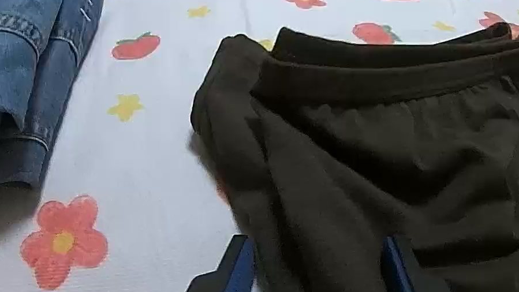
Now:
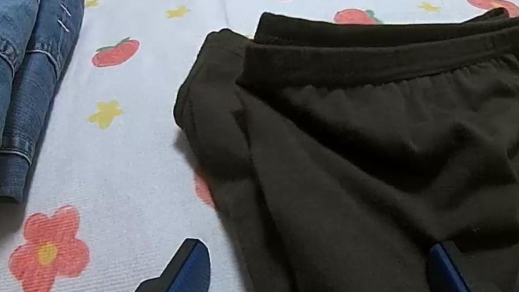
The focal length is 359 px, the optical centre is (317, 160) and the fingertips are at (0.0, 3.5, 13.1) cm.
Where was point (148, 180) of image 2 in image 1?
[168, 177]
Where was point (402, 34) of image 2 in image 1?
[414, 54]
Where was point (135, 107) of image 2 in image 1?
[155, 103]
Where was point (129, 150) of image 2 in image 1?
[149, 146]
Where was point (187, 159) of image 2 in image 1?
[204, 161]
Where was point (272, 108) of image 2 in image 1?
[289, 124]
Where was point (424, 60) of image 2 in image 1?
[432, 81]
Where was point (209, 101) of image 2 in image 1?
[225, 107]
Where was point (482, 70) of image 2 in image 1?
[482, 91]
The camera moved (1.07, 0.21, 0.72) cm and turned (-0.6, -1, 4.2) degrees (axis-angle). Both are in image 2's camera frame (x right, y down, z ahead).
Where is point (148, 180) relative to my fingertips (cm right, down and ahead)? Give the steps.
In image 1: (168, 177)
Lens distortion: too large to triangulate
Estimated depth ~ 13.9 cm
Right of the camera ~ -7.2 cm
Down from the camera ~ 0.8 cm
Offset = (right, down, depth) - fingertips = (-7.2, 0.8, 13.9) - (0.0, 3.5, 13.1) = (-7.2, -2.7, 0.8) cm
Would closing now pinch that exact spot? no
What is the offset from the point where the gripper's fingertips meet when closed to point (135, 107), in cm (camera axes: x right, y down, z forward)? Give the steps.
In image 1: (155, 103)
Lens distortion: too large to triangulate
Estimated depth ~ 16.7 cm
Right of the camera ~ -9.4 cm
Down from the camera ~ -2.7 cm
Offset = (right, down, depth) - fingertips = (-9.4, -2.7, 16.7) - (0.0, 3.5, 13.1) = (-9.4, -6.2, 3.6) cm
Would closing now pinch that exact spot? no
